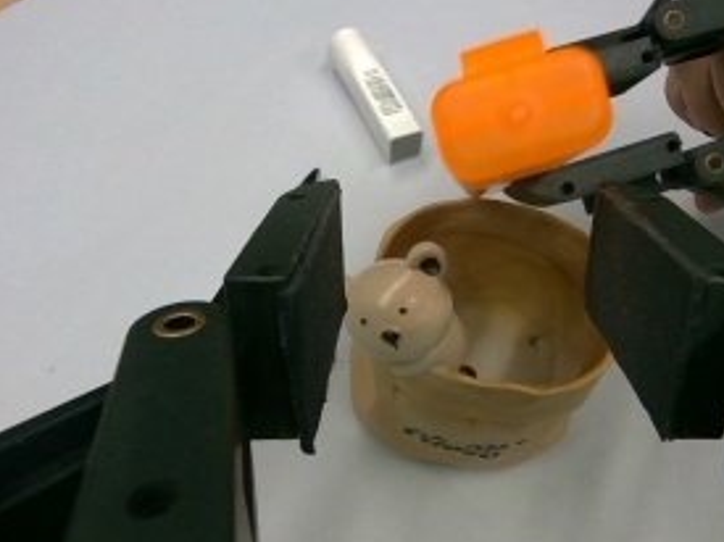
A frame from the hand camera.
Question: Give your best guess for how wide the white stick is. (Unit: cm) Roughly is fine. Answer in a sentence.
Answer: It measures about 2 centimetres.

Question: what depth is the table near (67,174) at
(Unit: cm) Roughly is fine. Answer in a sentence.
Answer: It's roughly 28 centimetres from the lens.

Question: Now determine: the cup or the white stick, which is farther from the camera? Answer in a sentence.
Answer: It's the white stick.

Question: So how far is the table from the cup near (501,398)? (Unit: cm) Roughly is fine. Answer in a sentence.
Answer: My estimate is 25 centimetres.

